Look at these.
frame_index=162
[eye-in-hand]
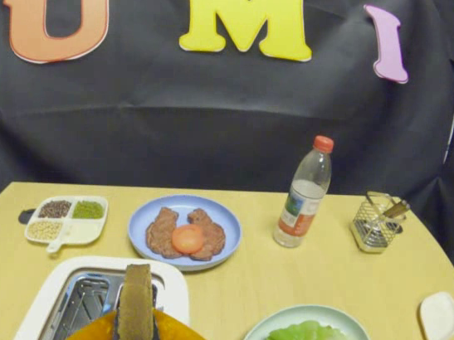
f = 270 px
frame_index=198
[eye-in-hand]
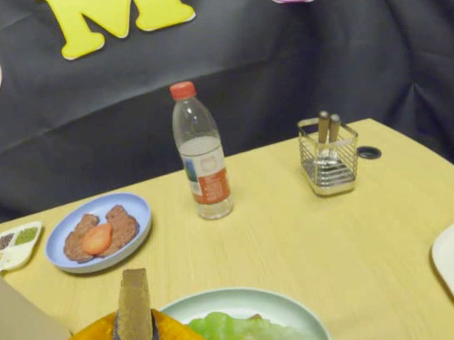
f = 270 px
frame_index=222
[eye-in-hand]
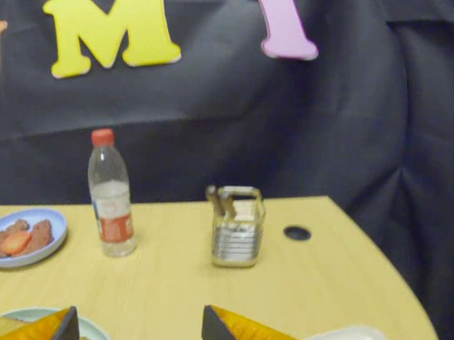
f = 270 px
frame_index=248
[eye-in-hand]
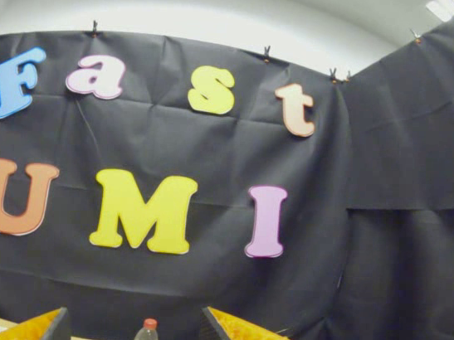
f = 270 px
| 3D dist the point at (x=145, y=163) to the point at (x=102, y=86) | 40.7 cm. |
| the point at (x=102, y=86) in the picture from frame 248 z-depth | 93.3 cm. |
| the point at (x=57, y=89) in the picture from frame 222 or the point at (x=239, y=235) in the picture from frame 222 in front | The point at (x=239, y=235) in the picture from frame 222. |
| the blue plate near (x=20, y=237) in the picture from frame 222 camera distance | 37.4 cm. |
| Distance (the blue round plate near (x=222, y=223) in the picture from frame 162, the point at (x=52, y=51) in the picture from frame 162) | 65.6 cm. |
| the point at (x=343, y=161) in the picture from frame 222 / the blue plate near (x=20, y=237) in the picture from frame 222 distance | 88.8 cm. |
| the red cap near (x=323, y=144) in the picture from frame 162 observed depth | 41.9 cm. |
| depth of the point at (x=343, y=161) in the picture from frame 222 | 79.8 cm. |
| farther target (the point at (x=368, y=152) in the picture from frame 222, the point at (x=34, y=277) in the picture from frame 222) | The point at (x=368, y=152) in the picture from frame 222. |
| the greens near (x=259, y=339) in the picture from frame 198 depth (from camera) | 19.1 cm. |
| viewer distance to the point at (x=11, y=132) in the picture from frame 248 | 78.4 cm. |
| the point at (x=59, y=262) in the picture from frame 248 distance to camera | 74.8 cm. |
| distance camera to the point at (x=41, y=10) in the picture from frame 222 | 50.7 cm. |
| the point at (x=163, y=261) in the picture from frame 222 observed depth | 41.3 cm. |
